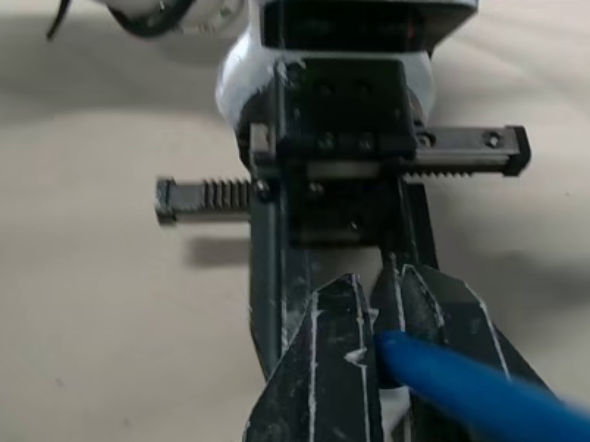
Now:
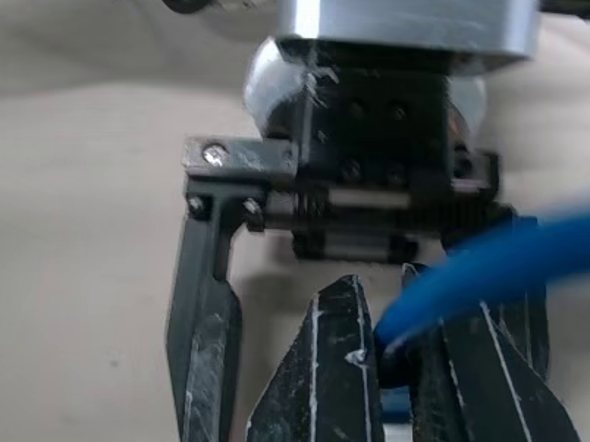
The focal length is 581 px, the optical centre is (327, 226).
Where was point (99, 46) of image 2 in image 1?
[48, 81]
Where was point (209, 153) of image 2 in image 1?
moved
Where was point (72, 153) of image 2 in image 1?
[31, 180]
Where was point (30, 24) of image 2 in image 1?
out of view
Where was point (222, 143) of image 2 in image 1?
moved
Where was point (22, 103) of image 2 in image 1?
out of view
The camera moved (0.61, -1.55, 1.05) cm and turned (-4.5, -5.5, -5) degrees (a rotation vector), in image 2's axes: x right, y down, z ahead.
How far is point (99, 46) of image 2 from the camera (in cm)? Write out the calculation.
Match in image 1: (48, 81)
Lens distortion: small
Corrected for the turn = (48, 81) rotated by (4.5, 5.5, 5) degrees = (123, 17)
Disparity in y = 17 − 46 = -29 px
Pixels from centre = 17 − 226 = -209 px
Depth = (focal length × move down − pixels from centre × move ahead) / disparity = (581 × (-1.55) − (-209) × 1.05) / (-29) = (-900.55 − (-219.45)) / (-29) = -681.1 / (-29) = 23.5 cm
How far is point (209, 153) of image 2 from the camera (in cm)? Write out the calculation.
Match in image 1: it moved, so can't triangulate
Depth ≈ 13.4 cm
